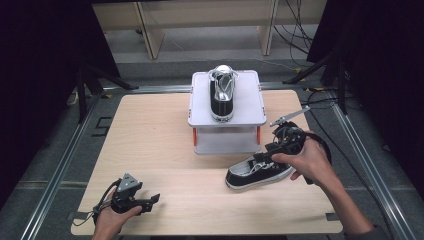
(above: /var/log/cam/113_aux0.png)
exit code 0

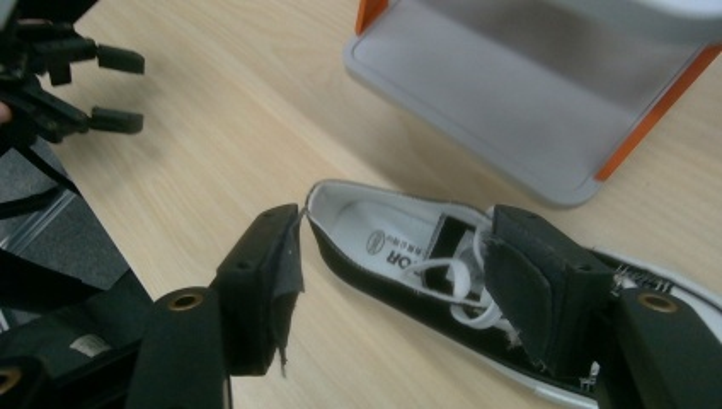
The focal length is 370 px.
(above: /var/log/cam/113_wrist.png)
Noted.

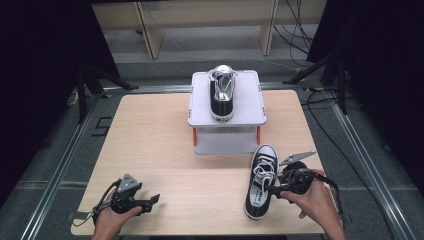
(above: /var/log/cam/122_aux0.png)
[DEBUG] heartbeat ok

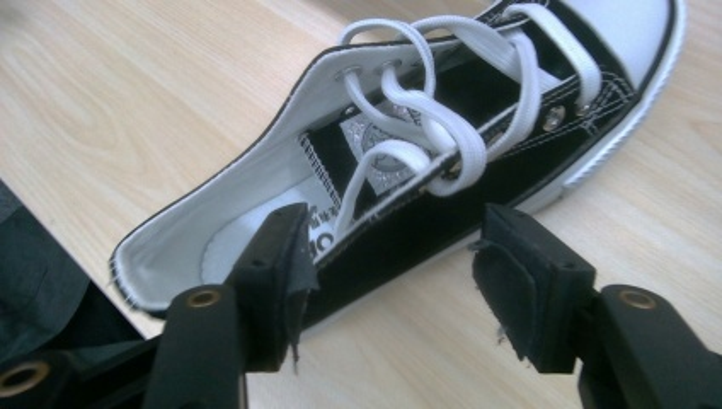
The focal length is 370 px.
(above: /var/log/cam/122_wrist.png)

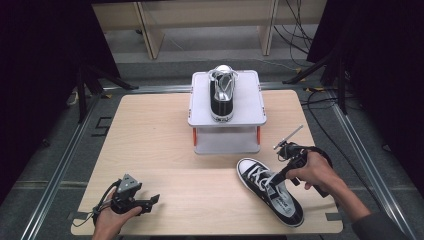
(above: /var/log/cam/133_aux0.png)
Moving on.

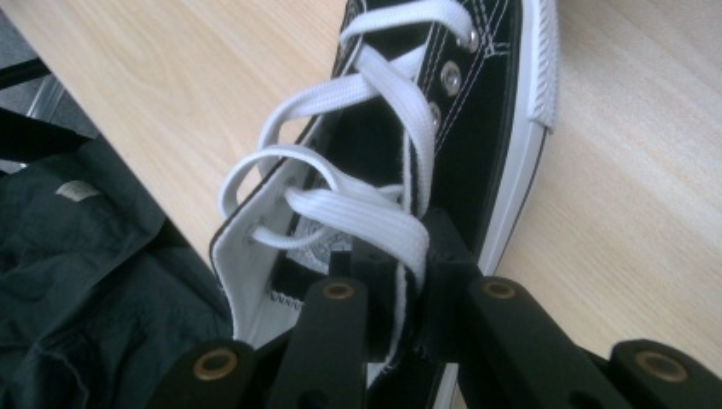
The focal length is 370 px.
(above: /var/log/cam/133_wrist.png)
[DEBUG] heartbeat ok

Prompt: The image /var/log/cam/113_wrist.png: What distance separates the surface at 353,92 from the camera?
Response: 0.338 meters.

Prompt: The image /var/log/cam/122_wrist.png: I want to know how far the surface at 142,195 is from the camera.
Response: 0.218 meters.

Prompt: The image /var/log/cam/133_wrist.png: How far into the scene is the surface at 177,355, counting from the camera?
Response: 0.326 meters.

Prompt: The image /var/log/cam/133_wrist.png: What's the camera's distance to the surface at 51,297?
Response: 0.312 meters.

